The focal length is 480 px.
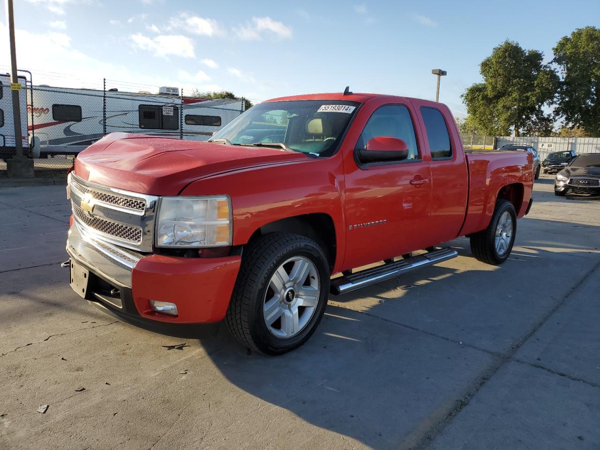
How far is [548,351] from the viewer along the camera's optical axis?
3594 millimetres

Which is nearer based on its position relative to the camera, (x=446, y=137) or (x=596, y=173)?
(x=446, y=137)

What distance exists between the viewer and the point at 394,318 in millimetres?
4113

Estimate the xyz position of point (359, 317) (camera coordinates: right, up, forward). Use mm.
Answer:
(511, -794, 4117)

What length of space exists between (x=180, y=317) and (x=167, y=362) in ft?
1.79

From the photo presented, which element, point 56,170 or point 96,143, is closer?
point 96,143

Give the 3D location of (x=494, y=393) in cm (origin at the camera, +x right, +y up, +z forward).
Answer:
(121, -105, 298)

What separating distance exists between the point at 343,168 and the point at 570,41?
4674cm

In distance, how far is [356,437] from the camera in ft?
8.20

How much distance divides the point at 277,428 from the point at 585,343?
2664 millimetres

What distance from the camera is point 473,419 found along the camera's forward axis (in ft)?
8.81

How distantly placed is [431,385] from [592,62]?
1810 inches

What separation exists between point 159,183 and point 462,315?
9.55 feet

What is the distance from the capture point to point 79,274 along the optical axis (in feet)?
10.6

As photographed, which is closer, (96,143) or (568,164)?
(96,143)

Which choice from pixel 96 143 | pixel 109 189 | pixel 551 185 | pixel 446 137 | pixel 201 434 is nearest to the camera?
pixel 201 434

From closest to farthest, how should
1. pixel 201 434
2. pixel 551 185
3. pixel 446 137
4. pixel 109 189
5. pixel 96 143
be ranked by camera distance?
pixel 201 434
pixel 109 189
pixel 96 143
pixel 446 137
pixel 551 185

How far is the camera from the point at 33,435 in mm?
2406

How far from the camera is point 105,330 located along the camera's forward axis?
3.66 meters

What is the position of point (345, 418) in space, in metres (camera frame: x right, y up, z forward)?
(0.25, -1.08, 2.66)

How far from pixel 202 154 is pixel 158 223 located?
0.70 metres

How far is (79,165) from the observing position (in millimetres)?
3549

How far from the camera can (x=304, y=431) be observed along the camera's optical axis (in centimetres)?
253
